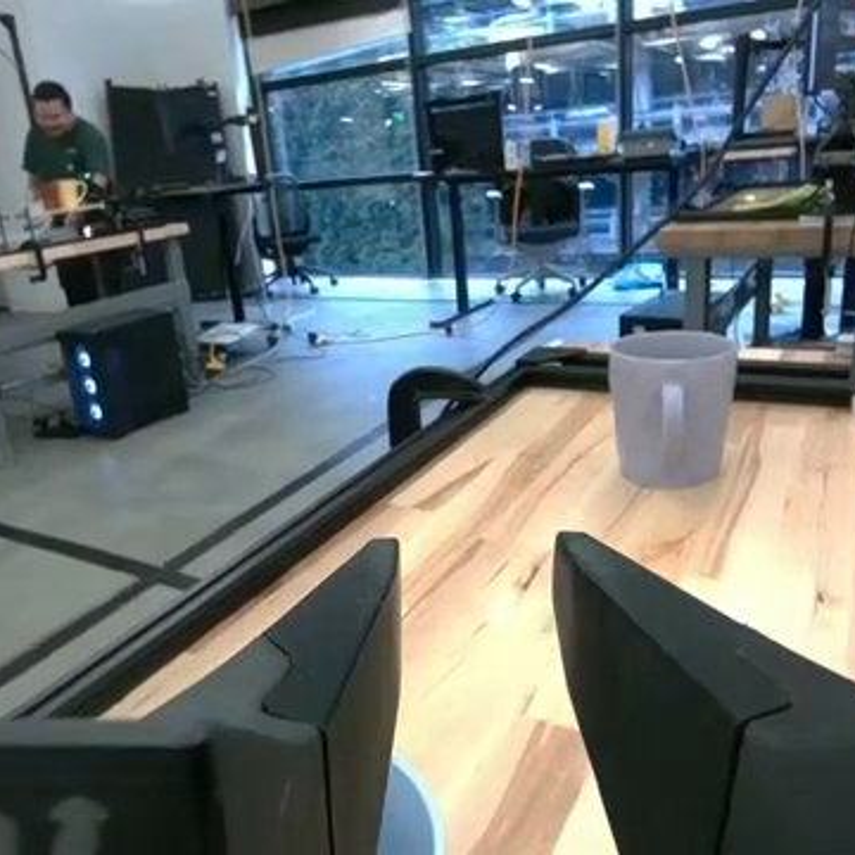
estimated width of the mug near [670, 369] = 82 mm.
